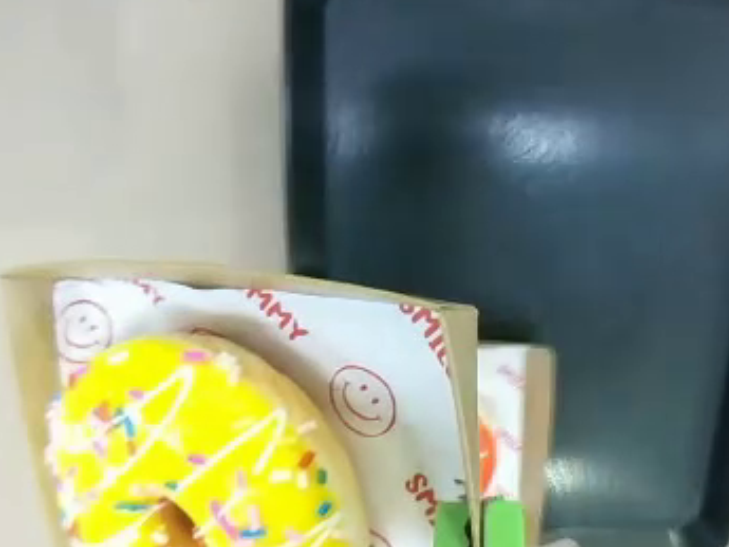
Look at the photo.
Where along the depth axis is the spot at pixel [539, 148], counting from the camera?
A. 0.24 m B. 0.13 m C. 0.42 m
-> C
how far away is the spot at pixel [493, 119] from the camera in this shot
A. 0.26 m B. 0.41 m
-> B
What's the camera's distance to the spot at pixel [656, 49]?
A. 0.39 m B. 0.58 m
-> A
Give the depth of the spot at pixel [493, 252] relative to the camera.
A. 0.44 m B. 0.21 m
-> A
